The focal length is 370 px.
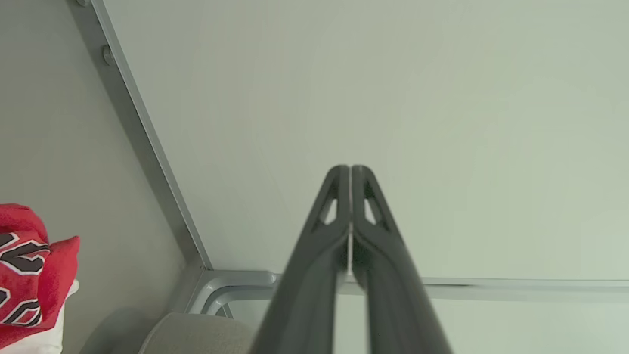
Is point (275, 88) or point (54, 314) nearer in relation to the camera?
point (54, 314)

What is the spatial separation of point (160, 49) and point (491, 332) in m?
1.031

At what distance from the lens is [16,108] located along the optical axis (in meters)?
0.531

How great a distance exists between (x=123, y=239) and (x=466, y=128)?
691mm

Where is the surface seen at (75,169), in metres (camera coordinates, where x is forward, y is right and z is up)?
(0.637, -0.402, 0.013)

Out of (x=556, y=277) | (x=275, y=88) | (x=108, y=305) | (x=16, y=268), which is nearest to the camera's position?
(x=16, y=268)

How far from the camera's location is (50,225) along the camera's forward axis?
0.592 meters

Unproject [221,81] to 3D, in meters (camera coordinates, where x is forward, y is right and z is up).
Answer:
(0.633, -0.157, 0.165)

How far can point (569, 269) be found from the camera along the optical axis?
31.14 inches

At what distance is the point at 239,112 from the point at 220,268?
475 mm

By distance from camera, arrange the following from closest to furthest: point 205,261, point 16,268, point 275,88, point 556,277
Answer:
point 16,268 < point 275,88 < point 556,277 < point 205,261

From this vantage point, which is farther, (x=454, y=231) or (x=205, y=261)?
(x=205, y=261)

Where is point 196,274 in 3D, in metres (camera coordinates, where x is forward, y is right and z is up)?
(1.025, -0.316, -0.261)

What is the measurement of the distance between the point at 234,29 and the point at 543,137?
54.2cm

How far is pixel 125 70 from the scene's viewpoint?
647 millimetres

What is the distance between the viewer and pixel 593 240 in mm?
722

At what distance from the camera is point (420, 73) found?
56.7cm

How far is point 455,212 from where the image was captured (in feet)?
2.431

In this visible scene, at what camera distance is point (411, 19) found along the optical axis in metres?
0.517

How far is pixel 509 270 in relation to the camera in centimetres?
82.9

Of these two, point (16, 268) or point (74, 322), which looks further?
point (74, 322)

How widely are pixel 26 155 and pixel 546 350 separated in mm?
1260

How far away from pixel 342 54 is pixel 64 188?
50.2 cm
